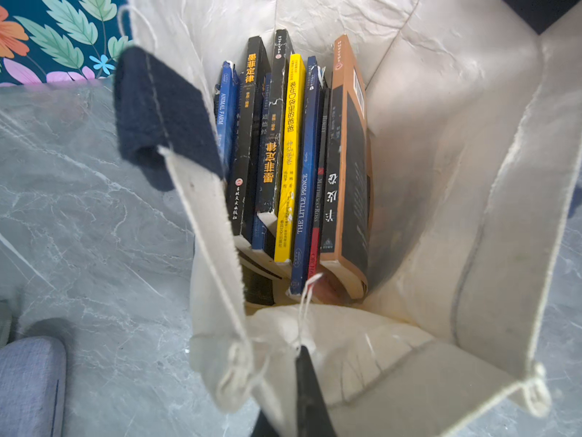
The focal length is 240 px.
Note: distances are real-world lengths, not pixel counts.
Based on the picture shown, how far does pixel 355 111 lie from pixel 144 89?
19.0 centimetres

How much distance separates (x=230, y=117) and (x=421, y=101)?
0.612ft

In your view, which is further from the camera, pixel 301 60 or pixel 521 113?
pixel 301 60

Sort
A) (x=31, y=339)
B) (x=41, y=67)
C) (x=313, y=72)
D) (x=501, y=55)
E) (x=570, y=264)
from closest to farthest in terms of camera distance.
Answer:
1. (x=501, y=55)
2. (x=313, y=72)
3. (x=31, y=339)
4. (x=570, y=264)
5. (x=41, y=67)

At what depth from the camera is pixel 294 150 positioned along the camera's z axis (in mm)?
202

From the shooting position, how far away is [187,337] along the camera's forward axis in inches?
11.09

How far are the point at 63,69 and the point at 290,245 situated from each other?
50.6cm

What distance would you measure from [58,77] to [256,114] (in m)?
0.440

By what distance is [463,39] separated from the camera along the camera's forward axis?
18.8 centimetres

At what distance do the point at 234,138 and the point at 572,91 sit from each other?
212 mm

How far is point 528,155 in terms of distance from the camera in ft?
0.407

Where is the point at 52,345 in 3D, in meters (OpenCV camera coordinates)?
(-0.246, 0.123, 0.257)

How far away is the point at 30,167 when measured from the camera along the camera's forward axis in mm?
359

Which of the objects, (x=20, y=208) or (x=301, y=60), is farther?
(x=20, y=208)

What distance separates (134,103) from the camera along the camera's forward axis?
0.076 meters

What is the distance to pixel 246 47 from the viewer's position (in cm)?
23.5

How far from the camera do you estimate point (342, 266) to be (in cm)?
16.9

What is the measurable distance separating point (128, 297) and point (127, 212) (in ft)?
0.350

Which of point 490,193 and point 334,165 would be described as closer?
point 490,193

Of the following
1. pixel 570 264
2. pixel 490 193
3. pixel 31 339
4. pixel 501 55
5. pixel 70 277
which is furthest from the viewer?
pixel 570 264

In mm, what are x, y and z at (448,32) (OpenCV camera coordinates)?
(129, -142, 196)

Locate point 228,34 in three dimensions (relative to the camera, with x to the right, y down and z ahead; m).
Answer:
(-0.055, -0.155, 0.221)

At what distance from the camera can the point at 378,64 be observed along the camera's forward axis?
26.1cm
